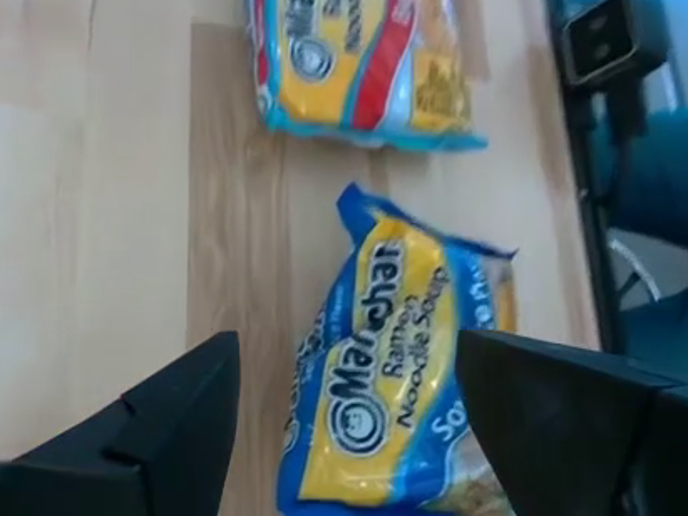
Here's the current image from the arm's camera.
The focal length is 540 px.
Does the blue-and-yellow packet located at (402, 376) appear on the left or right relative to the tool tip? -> Right.
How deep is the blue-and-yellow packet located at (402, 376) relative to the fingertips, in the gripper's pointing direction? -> 7.9cm.
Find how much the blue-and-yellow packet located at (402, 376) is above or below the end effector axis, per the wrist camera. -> Down: 5.4cm.
